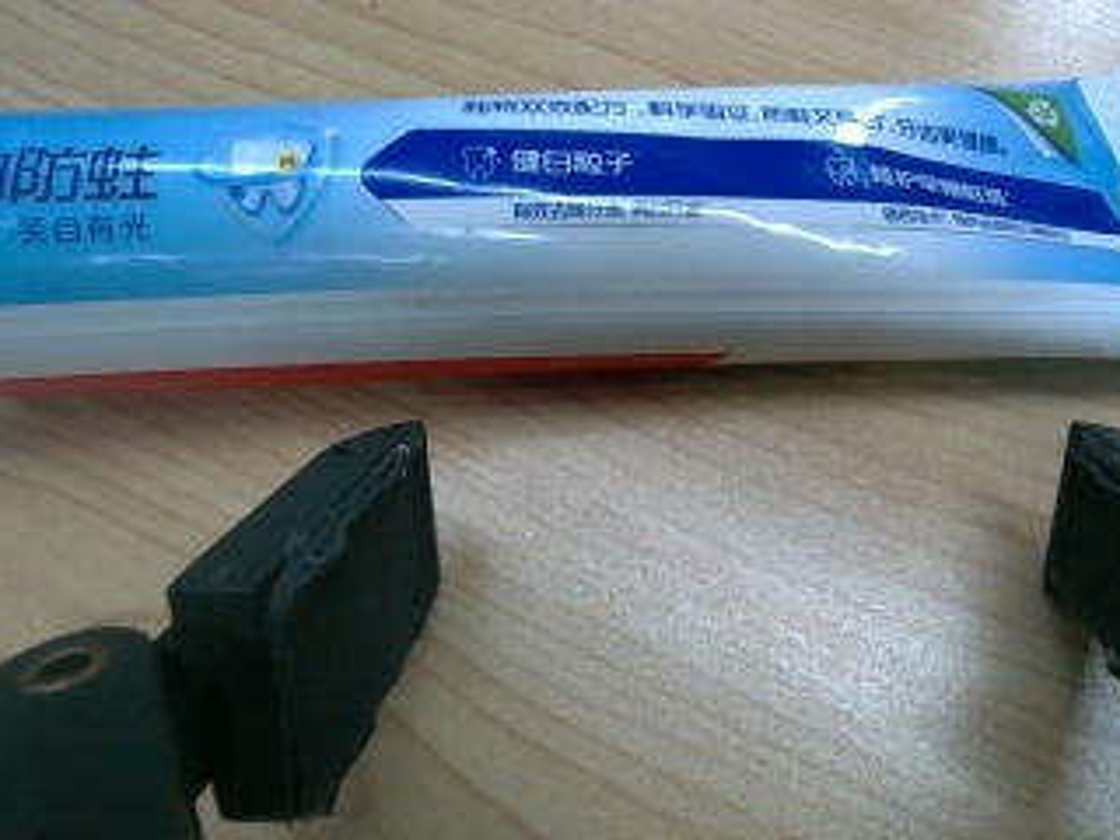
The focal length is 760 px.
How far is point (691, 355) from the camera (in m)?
0.11
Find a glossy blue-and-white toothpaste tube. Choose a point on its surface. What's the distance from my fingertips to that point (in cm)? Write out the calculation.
Where the fingertips would meet: pixel (734, 463), depth ≈ 11.2 cm
Glossy blue-and-white toothpaste tube: pixel (565, 225), depth ≈ 9.8 cm
Forward = object depth - fingertip depth = 9.8 - 11.2 = -1.4 cm
Right of the fingertips ≈ -2.3 cm
Down from the fingertips ≈ -3.1 cm
Distance = √(forward² + right² + down²) = √((-1.4)² + (-2.3)² + (-3.1)²) = 4.1 cm
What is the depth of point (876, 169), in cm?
10.7
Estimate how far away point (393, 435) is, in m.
0.08
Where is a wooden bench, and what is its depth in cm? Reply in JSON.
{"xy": [722, 579], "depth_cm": 10.4}
